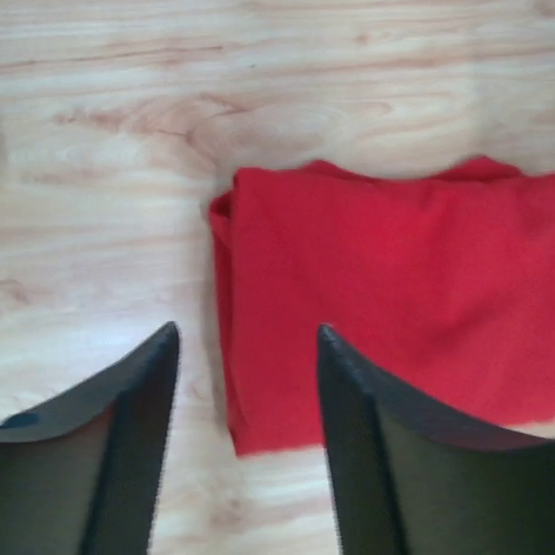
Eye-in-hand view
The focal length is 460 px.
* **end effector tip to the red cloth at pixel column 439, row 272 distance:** 8.5 inches
